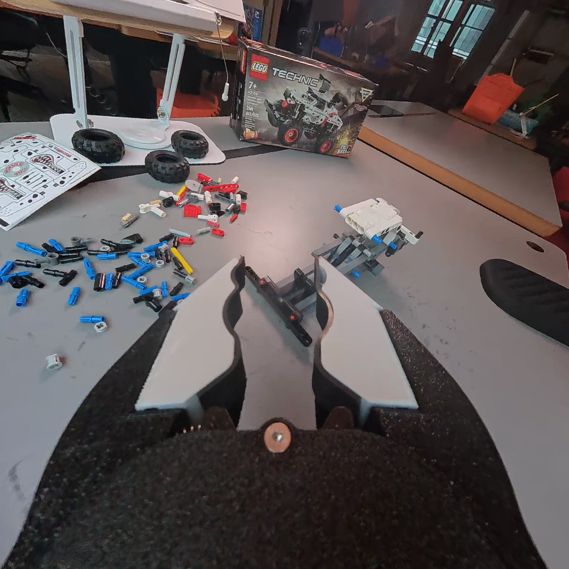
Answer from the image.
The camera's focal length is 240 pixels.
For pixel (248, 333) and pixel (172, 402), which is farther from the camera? Pixel (248, 333)
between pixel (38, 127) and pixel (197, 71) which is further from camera Pixel (197, 71)
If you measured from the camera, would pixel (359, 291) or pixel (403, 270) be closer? Pixel (359, 291)
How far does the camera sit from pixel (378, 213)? 23.3 cm
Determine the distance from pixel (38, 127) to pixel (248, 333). 44.0 cm
